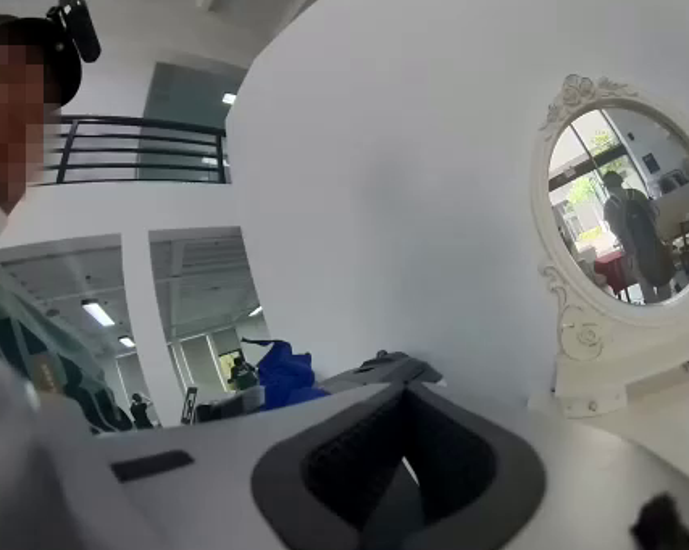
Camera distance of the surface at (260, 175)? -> 1795 mm
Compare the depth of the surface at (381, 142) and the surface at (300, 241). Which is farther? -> the surface at (300, 241)
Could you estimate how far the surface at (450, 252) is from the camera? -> 752 mm
